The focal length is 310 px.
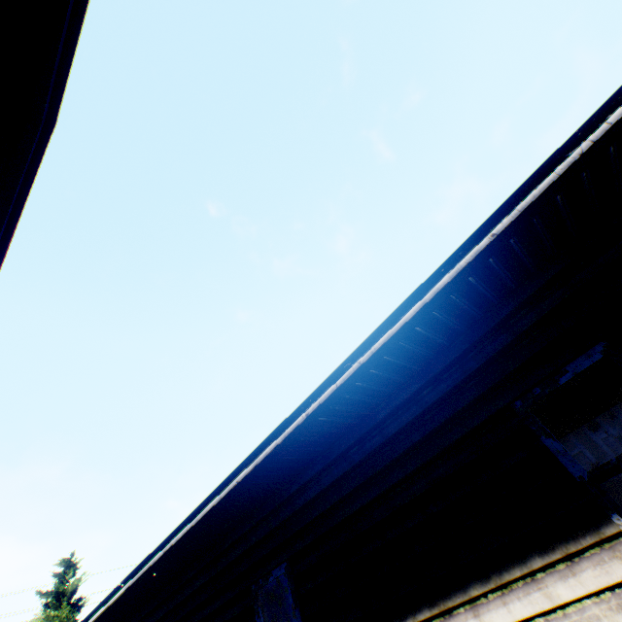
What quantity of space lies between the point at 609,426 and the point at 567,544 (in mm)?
10122

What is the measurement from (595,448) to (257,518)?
10786 millimetres

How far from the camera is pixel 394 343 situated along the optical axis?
10.5 ft

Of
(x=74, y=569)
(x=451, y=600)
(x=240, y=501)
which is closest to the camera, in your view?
(x=451, y=600)

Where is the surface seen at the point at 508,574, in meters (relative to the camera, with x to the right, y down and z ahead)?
(1.82, 2.43, 2.86)

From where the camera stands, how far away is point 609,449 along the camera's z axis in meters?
9.52

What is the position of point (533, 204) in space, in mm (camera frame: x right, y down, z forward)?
(1796, -861, 2516)

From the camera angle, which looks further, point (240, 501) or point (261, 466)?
point (240, 501)

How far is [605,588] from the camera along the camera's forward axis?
2.43m

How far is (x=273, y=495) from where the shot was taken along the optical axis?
17.5 feet

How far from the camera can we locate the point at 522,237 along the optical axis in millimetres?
2965

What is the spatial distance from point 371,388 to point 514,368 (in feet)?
5.19

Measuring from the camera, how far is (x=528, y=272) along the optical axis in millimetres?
3410

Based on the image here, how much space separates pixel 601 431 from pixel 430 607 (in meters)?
10.3

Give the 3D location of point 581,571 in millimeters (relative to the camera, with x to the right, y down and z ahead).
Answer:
(2213, 2134, 2543)

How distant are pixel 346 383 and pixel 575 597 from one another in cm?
250

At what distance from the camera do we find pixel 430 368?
3.97 metres

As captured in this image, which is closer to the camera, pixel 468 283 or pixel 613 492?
pixel 468 283

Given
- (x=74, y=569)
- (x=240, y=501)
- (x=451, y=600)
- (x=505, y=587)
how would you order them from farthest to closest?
1. (x=74, y=569)
2. (x=240, y=501)
3. (x=451, y=600)
4. (x=505, y=587)

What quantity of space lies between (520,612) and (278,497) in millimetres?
3489

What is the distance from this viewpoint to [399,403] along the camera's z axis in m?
4.13

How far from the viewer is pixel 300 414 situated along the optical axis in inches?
144

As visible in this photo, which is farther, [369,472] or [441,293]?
[369,472]
